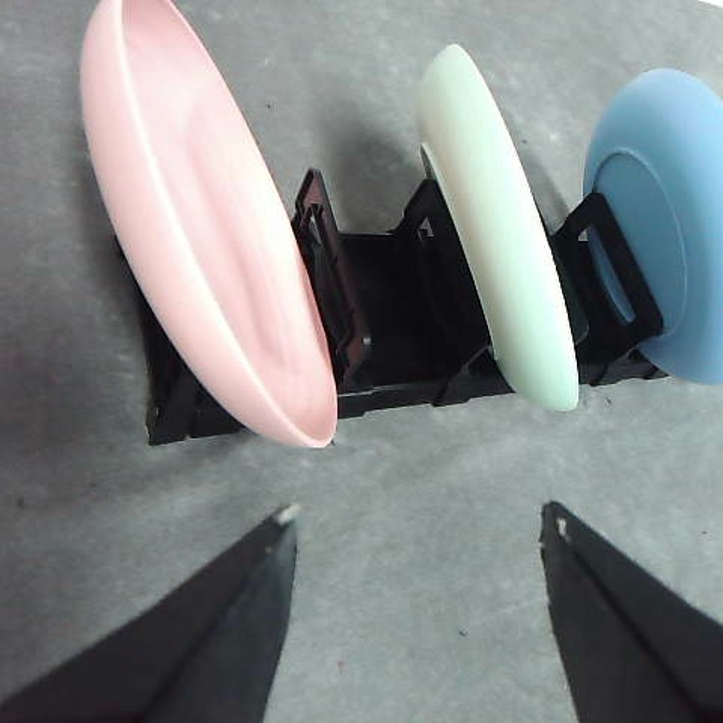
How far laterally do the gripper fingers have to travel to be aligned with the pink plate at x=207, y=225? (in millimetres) Maybe 98 millimetres left.
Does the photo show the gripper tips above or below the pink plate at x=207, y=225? The gripper tips appear below the pink plate at x=207, y=225 in the photo.
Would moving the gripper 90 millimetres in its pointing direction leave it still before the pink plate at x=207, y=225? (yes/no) yes
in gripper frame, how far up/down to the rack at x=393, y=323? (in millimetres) Go 52 millimetres down.
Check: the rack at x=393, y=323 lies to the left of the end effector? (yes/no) yes
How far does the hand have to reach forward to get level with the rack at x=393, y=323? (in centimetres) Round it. Something like 29 centimetres.
